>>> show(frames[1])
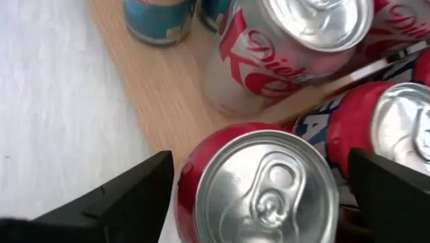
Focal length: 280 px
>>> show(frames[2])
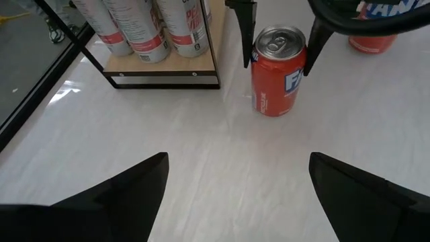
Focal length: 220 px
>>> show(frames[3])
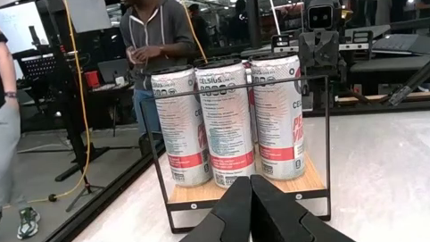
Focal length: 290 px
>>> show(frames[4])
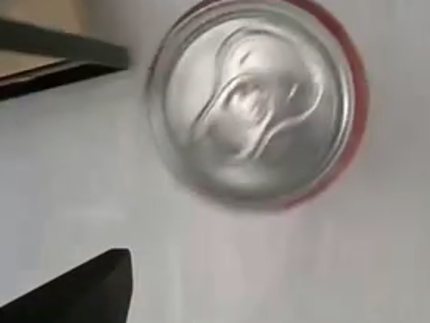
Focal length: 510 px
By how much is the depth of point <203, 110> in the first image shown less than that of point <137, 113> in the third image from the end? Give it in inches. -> 5.7in.
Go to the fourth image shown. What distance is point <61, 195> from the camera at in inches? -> About 10.8in.
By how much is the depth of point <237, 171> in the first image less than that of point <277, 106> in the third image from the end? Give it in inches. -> 7.9in.
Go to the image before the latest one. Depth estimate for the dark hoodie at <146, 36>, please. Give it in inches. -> About 74.8in.
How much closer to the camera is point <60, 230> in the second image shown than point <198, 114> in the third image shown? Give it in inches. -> 12.4in.
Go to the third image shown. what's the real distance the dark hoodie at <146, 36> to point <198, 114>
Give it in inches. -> About 66.3in.
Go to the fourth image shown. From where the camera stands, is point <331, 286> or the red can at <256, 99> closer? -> The red can at <256, 99>.
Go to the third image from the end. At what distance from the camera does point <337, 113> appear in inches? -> About 12.6in.
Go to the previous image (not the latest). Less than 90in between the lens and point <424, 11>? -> No.
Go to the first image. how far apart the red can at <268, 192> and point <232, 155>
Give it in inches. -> About 0.6in.
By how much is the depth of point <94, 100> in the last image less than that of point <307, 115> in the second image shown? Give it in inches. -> 2.4in.
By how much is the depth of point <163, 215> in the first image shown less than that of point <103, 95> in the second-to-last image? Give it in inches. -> 89.4in.
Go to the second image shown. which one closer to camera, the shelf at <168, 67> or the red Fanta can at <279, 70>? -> The red Fanta can.
